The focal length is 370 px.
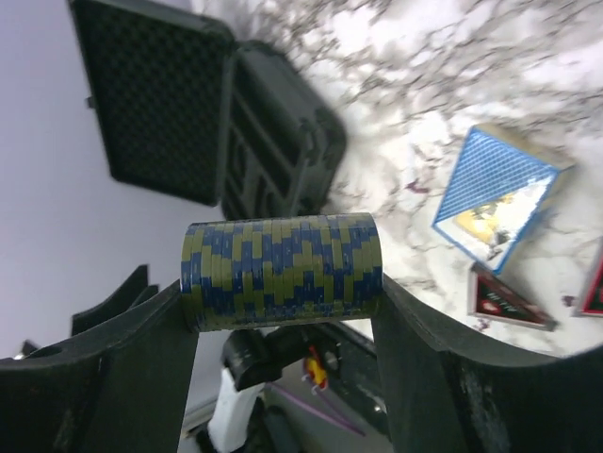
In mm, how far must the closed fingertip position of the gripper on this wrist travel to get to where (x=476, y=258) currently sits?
189

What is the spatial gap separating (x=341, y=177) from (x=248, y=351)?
0.308m

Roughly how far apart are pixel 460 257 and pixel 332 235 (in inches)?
9.20

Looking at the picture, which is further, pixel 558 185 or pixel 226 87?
pixel 226 87

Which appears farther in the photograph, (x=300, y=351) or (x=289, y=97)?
(x=300, y=351)

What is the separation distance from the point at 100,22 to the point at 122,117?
15.1cm

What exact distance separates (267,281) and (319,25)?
0.362m

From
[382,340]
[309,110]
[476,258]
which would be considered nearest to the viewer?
[382,340]

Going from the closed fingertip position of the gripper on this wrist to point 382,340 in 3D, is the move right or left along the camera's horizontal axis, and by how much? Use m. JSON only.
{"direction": "right", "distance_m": 0.031}

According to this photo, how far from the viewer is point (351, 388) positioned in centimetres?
55.4

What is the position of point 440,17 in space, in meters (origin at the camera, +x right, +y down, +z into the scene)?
(0.102, -0.158, 0.273)

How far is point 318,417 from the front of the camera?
0.691m

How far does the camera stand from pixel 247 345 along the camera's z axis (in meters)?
0.574

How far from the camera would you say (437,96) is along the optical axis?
0.294 meters

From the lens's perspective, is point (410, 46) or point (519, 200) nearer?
point (519, 200)

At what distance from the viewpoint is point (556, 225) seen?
9.60 inches

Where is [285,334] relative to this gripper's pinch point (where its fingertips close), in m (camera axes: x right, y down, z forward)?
(-0.025, 0.154, 0.462)

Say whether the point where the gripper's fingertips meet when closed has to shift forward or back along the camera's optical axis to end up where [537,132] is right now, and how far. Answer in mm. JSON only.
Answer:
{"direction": "forward", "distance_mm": 88}

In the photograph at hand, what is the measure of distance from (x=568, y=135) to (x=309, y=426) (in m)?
0.712

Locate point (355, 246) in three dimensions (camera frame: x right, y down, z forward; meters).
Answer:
(0.017, 0.006, 0.122)

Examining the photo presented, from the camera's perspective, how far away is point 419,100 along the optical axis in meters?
0.310

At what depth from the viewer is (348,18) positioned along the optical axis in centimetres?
35.5

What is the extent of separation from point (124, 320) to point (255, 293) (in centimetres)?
3.9

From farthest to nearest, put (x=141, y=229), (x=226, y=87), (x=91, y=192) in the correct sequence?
1. (x=141, y=229)
2. (x=91, y=192)
3. (x=226, y=87)

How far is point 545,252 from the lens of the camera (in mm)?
255

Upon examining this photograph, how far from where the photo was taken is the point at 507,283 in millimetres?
287

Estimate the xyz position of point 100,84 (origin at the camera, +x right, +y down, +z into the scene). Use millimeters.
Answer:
(-311, -220, 556)
